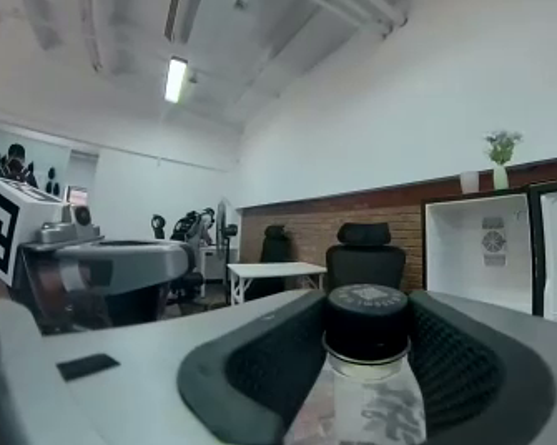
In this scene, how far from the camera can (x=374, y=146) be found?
176.1 centimetres

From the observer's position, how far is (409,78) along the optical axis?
142.8cm

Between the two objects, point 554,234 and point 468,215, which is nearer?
point 554,234

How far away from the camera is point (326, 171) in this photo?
2.33 meters

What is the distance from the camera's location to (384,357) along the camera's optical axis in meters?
0.10

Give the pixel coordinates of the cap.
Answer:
(366,316)

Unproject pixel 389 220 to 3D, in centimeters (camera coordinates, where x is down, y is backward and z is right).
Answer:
(0.3, -175.1, 81.0)

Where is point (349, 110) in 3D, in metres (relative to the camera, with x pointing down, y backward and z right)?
(-1.005, -2.044, 0.600)

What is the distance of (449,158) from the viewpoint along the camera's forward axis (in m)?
1.18

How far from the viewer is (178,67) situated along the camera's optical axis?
9.407 ft

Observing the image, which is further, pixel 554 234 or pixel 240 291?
pixel 240 291

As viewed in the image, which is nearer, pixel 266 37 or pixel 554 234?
pixel 554 234

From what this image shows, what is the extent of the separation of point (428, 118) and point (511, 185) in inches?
27.70

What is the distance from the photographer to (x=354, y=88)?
199.5 cm

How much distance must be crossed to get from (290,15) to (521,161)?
2.64 meters

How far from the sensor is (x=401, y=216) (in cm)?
164.7

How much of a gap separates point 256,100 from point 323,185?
242.4 cm

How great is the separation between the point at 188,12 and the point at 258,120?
2493 millimetres
